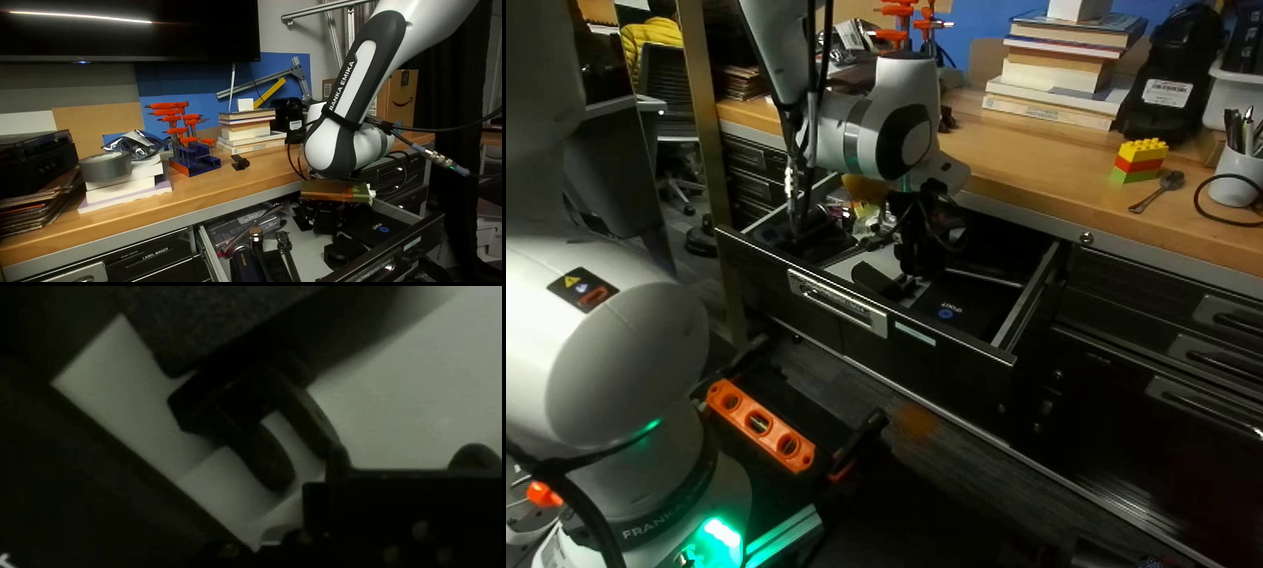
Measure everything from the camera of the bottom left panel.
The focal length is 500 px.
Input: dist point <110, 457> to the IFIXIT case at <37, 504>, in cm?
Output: Approximately 2.5 cm.
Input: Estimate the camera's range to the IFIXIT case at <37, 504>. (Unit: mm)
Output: It's roughly 159 mm from the lens.
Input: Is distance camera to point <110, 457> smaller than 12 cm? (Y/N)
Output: N
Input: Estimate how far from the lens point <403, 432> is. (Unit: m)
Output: I'd estimate 0.172 m.
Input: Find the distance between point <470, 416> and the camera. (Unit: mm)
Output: It's about 168 mm away.
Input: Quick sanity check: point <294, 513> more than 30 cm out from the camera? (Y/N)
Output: N
